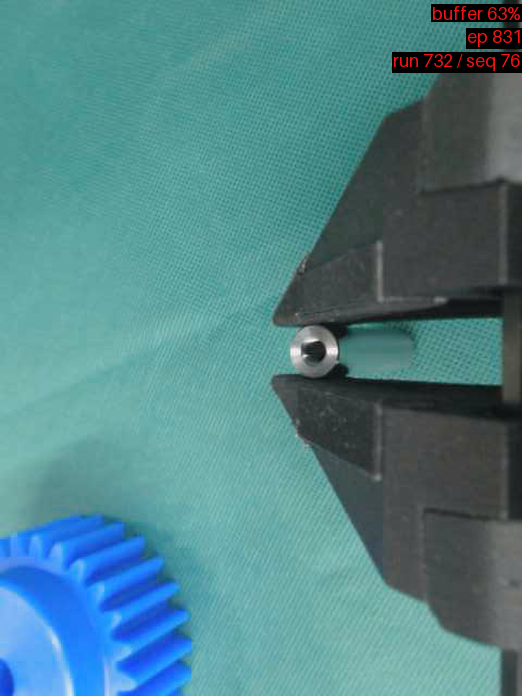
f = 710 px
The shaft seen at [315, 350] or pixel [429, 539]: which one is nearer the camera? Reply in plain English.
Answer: Should be pixel [429, 539].
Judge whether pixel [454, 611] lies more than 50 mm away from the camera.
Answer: Yes.
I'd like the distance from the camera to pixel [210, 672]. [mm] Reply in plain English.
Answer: 224 mm from the camera.
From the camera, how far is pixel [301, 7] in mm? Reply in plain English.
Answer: Maybe 205 mm.
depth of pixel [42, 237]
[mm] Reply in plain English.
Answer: The camera is 257 mm from pixel [42, 237].
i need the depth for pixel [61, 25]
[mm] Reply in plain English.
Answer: Pixel [61, 25] sits about 252 mm away.
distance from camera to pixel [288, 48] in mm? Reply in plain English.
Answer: It's roughly 208 mm from the lens.
